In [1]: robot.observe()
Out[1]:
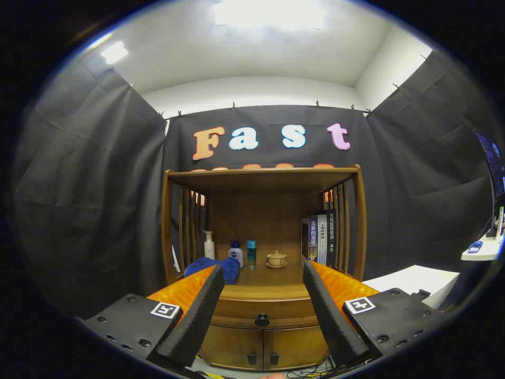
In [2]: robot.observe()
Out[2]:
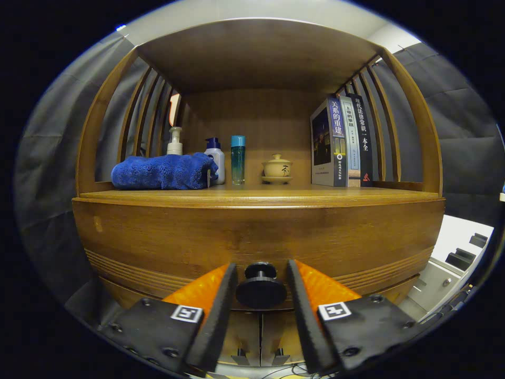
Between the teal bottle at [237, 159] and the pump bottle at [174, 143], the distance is 206 millimetres.
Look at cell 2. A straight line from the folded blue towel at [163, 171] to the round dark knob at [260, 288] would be 240 millimetres long.
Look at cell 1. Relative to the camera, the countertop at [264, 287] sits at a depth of 485 millimetres.
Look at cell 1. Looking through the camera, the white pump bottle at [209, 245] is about 700 millimetres away.
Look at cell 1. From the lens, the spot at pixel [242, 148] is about 1164 millimetres away.
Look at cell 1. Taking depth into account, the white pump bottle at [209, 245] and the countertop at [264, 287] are 329 millimetres apart.
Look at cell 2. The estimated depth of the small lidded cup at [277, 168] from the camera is 452 millimetres.
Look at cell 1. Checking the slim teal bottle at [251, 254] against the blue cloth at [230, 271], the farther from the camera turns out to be the slim teal bottle.
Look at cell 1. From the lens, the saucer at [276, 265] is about 653 millimetres away.
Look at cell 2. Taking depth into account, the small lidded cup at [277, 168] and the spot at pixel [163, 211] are 352 millimetres apart.
